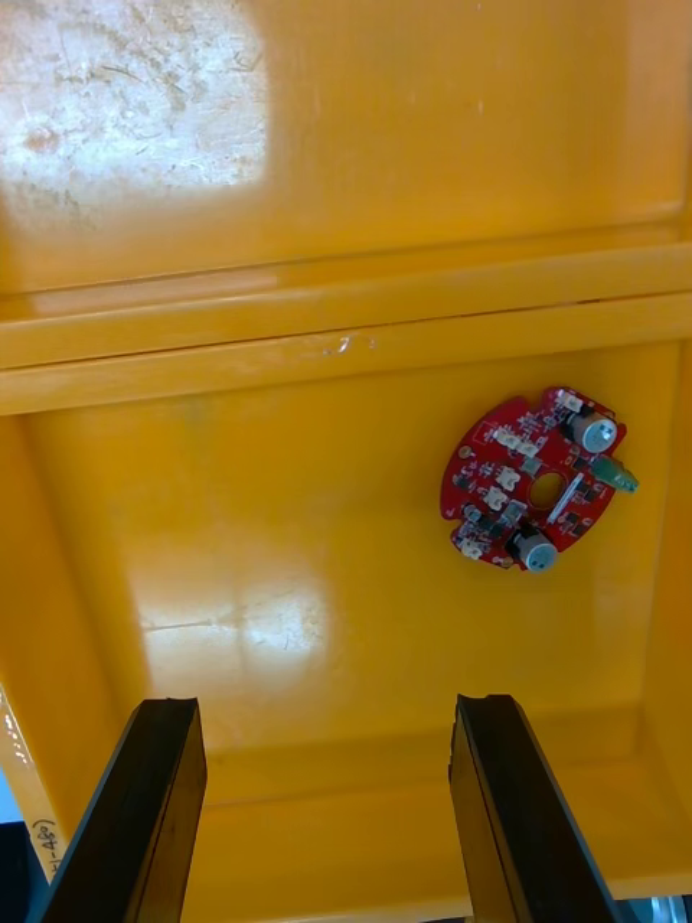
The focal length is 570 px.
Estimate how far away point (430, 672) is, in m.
0.313
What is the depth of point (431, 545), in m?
0.284
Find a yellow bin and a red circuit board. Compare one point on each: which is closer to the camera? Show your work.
Yellow bin: at (244, 325), depth ≈ 18.1 cm
Red circuit board: at (490, 479), depth ≈ 25.8 cm
Comparison: 18.1 < 25.8
Closer to the camera: yellow bin
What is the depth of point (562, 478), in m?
0.269
